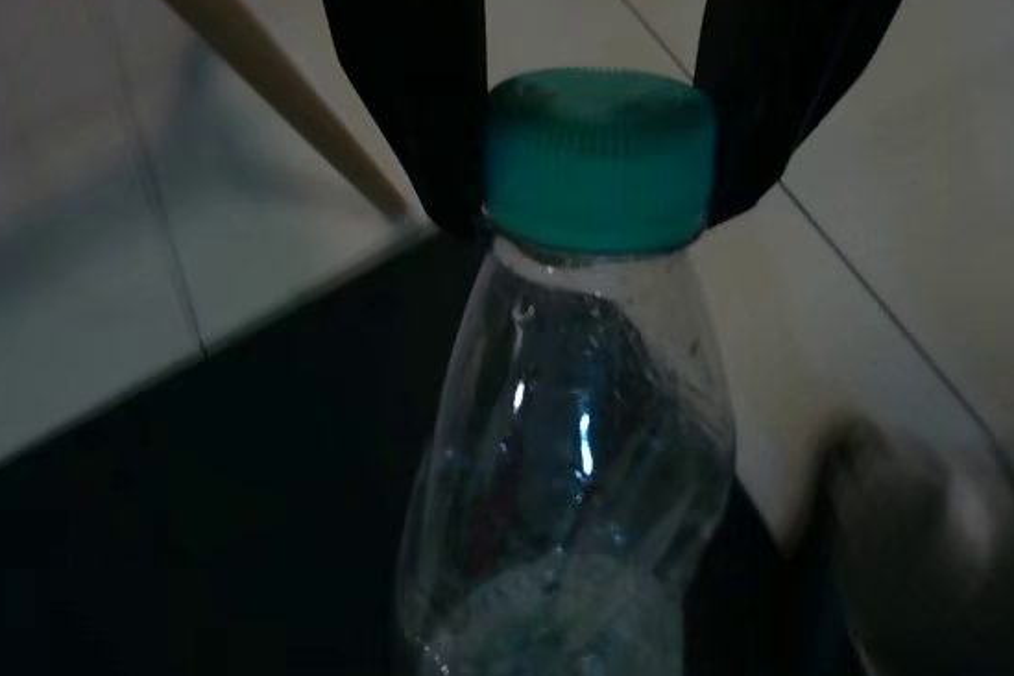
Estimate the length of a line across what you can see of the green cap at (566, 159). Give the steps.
Physical span ≈ 2.7 cm
Endpoints: (486, 157), (711, 165)
Span in the image = √((711 - 486)² + (165 - 157)²) = 225 px
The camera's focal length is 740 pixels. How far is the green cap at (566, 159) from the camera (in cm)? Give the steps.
Distance = focal length · physical span / span in the image = 740 · 2.7 / 225 = 8.9 cm
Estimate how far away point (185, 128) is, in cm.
81.0
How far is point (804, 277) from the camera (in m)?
0.615
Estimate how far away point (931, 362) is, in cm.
57.5
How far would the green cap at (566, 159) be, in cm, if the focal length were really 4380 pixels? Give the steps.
Distance = focal length · physical span / span in the image = 4380 · 2.7 / 225 = 52.6 cm
